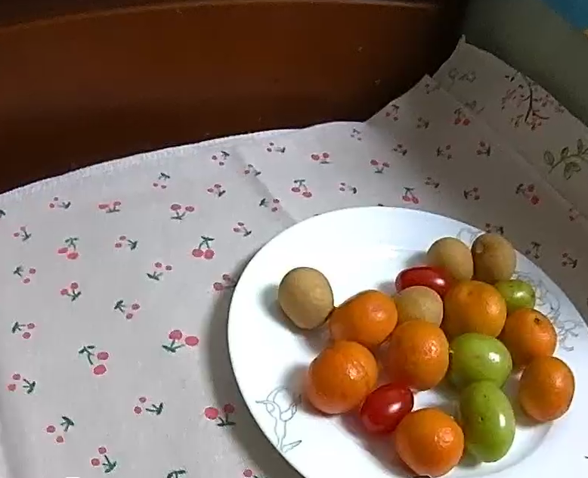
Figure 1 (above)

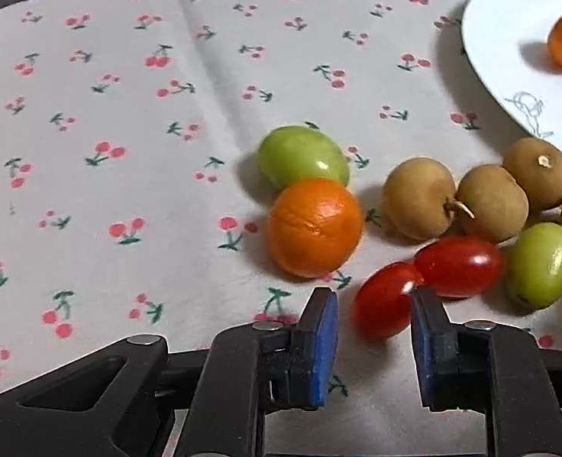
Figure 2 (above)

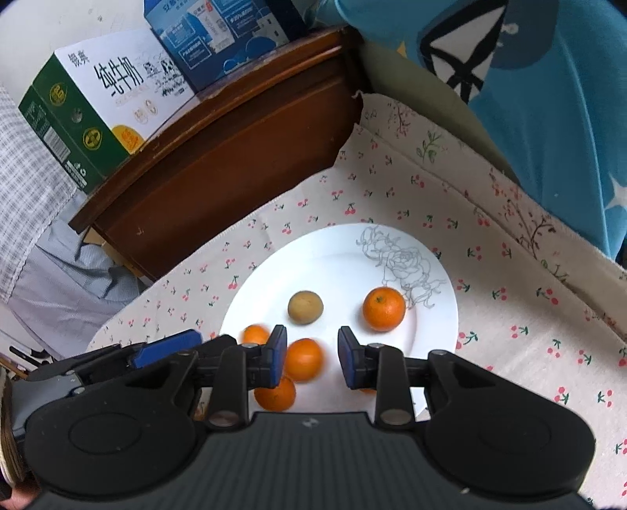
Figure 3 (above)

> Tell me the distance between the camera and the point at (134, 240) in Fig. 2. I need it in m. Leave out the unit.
0.212
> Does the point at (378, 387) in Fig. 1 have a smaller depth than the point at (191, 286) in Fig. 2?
no
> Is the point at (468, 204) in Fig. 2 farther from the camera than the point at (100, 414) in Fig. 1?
no
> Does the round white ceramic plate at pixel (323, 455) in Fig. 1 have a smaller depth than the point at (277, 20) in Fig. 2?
yes
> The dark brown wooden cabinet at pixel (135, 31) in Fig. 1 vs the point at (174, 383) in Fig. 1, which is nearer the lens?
point at (174, 383) in Fig. 1
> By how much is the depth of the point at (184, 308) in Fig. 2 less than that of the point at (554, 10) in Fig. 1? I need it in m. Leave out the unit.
0.159
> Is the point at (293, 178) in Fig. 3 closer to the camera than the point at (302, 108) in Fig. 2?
no
